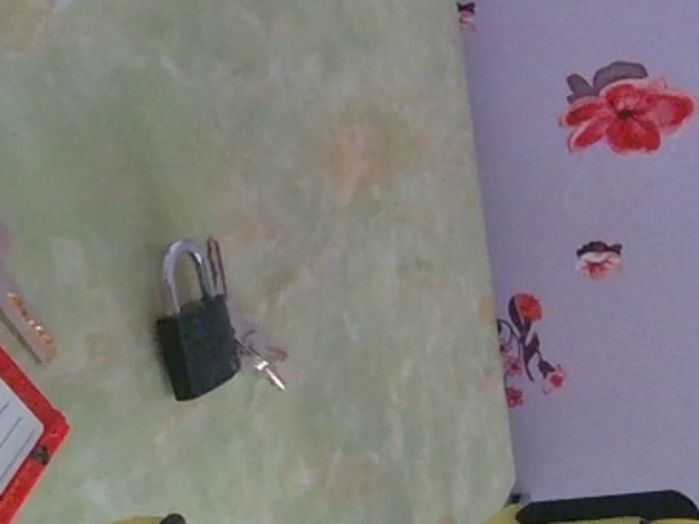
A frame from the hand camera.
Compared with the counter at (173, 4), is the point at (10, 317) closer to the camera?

Yes

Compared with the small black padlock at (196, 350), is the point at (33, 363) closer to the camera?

Yes

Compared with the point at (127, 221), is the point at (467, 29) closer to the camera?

No

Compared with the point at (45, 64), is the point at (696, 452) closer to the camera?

No

